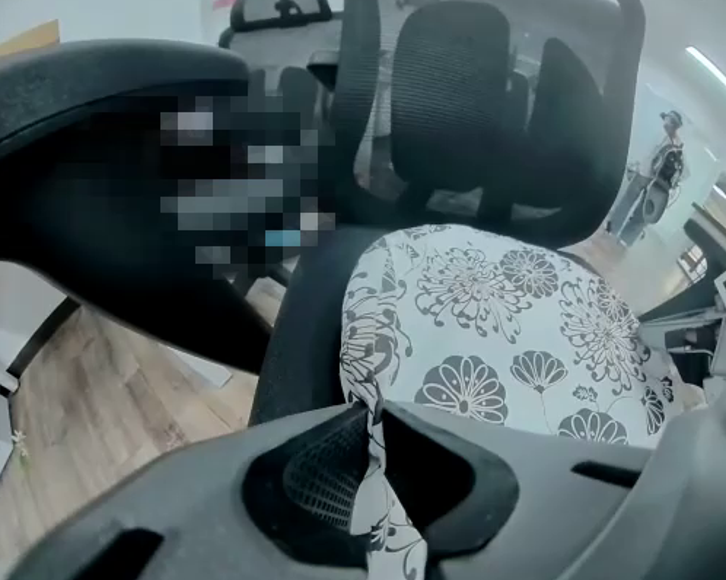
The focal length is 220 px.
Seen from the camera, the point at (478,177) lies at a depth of 24.4 cm.
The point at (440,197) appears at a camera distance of 26.7 cm.
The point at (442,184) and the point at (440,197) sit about 1.8 cm from each other.
